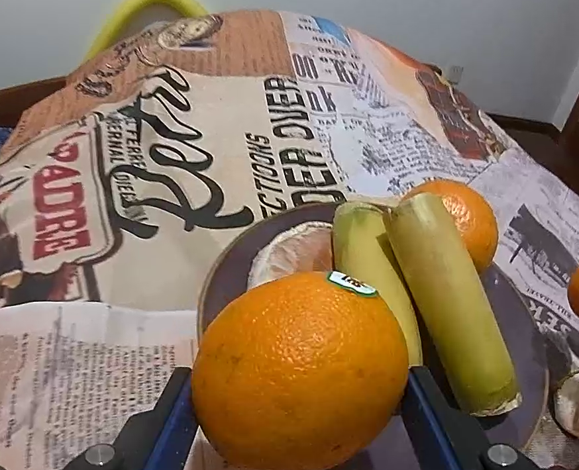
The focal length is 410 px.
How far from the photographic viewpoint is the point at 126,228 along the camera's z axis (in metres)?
0.24

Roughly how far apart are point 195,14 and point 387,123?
3.573 ft

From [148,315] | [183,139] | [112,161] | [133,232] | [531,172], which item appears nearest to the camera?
[148,315]

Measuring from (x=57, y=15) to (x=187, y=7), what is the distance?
45.0 cm

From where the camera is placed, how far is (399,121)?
43.4cm

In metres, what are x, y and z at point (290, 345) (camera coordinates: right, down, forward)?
(0.000, 0.027, 0.095)

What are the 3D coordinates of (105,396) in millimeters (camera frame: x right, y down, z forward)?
(-85, 72, 162)

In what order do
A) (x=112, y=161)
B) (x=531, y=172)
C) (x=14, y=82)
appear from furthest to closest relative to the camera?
(x=14, y=82) > (x=531, y=172) > (x=112, y=161)

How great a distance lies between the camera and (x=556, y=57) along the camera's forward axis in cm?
167.9

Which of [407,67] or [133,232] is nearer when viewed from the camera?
[133,232]

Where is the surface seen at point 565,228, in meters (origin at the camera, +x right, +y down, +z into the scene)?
(0.276, -0.013, 0.342)

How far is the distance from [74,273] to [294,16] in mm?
560

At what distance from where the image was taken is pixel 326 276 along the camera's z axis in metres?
0.11

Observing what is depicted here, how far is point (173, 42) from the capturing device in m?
0.49

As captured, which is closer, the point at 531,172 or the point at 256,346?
the point at 256,346

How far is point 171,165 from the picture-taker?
1.073 ft

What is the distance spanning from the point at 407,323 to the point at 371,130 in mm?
294

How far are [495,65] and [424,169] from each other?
68.98 inches

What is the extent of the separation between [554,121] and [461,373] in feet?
8.09

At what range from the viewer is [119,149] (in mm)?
316

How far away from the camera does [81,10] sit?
42.50 inches

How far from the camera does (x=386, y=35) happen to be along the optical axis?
1.46m

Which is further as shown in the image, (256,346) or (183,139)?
(183,139)
